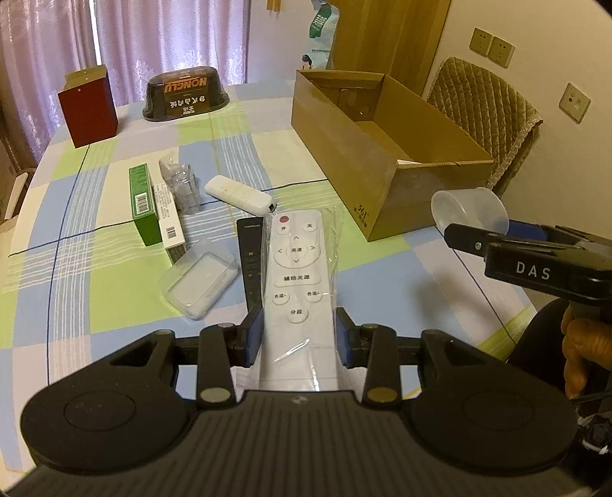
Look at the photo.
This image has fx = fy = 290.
<question>I want to know how far the white box at (168, 220) is from the camera. [inches] Tell me briefly.</question>
<answer>12.9 inches or so.</answer>
<question>Quick one: depth of the dark bowl at (186, 94) (inches)? Tell me briefly.</question>
<answer>It's about 20.9 inches away.</answer>
<question>Find the distance between the black remote at (251, 260) and the camera. [inches] Tell me briefly.</question>
<answer>About 13.1 inches.</answer>
<question>Estimate, in the real 3D scene, the distance from the white box at (168, 220) to the open cardboard box at (386, 153). [inches] Tell me briefly.</question>
<answer>I get 10.7 inches.</answer>
<question>Which one is less deep in the scene, the green box at (144, 205) or the spot at pixel (317, 62)? Tell me briefly.</question>
<answer>The green box at (144, 205).</answer>
<question>The open cardboard box at (386, 153) or the white remote control at (297, 275), which one's closer? Tell me briefly.</question>
<answer>The white remote control is in front.</answer>
